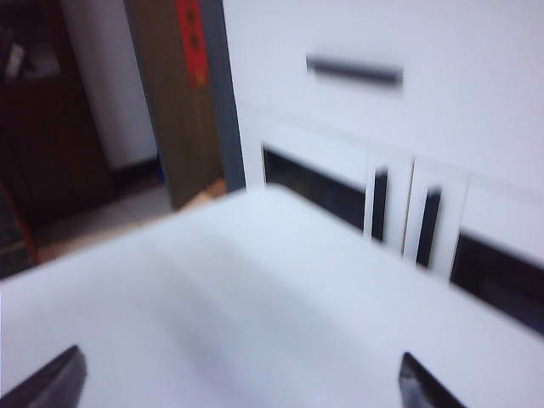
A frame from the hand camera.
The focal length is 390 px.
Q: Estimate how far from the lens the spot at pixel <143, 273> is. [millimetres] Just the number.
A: 492
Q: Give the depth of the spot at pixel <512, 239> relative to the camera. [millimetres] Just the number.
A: 415
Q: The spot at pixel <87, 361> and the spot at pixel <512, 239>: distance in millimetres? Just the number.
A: 441
